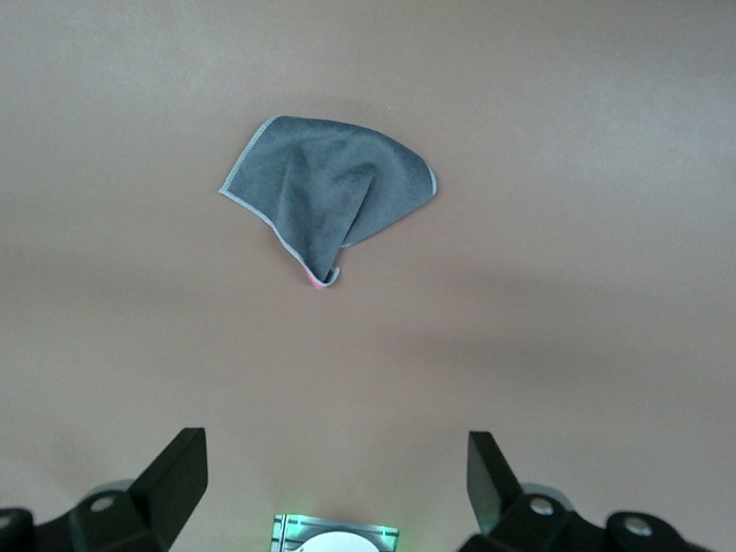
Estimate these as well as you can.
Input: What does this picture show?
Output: It shows a folded blue-grey cloth on a plain beige surface, with a black gripper at the bottom of the view.
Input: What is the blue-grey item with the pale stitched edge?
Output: It is a small cloth, lying partly folded.
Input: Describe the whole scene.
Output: A blue-grey cloth with light stitching along its edge lies crumpled on a plain beige surface, with a bit of pink showing at its lower tip. Two black gripper fingers reach in from the bottom corners, and part of a pale device with a greenish glow shows between them at the bottom edge.
Input: From where this photo was taken, how far away is point (368, 165)? (in metres) Digits only.
Output: 0.531
